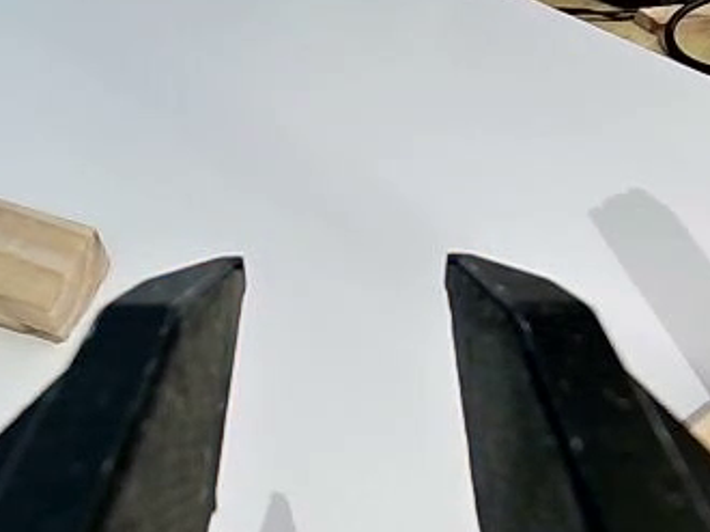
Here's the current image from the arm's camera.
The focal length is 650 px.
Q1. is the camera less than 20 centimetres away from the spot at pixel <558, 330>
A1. yep

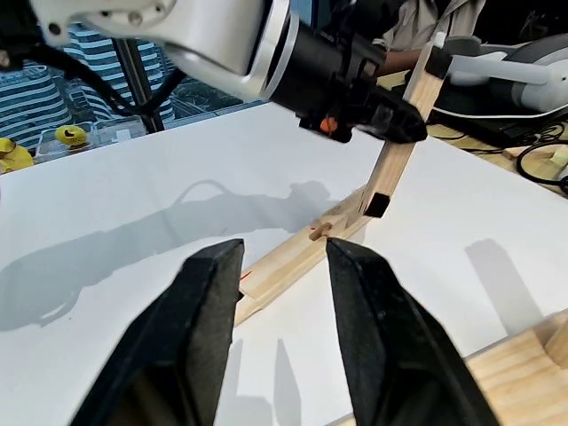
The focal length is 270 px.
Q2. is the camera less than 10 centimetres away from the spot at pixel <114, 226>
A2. nope

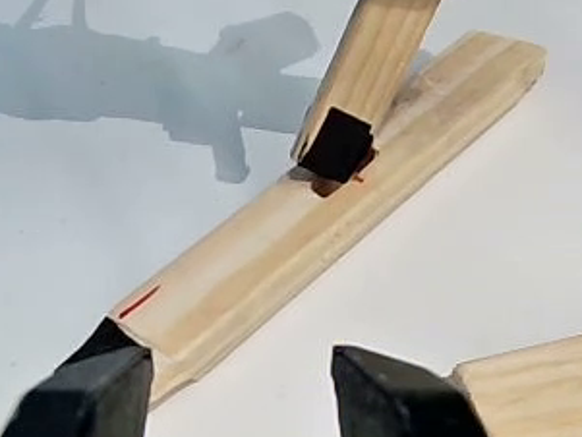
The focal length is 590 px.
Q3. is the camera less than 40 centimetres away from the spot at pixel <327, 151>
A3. yep

